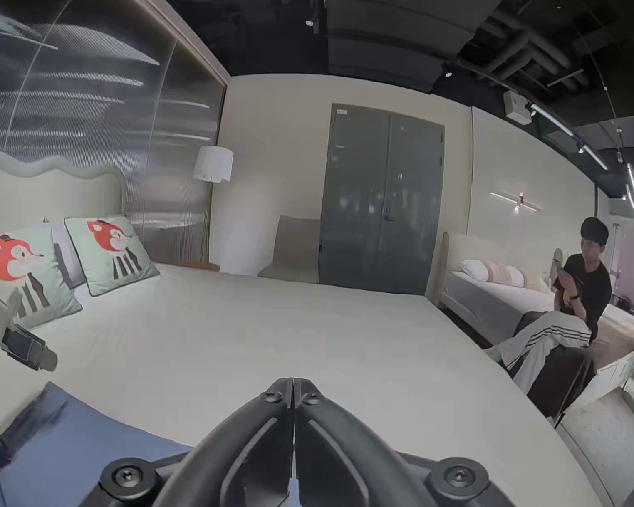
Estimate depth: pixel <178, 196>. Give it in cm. ~205.4cm
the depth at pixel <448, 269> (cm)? ~254.9cm
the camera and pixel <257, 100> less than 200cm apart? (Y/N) N
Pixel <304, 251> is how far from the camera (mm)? ~1996mm
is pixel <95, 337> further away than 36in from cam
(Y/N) N
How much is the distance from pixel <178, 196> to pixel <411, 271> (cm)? ~279.9cm
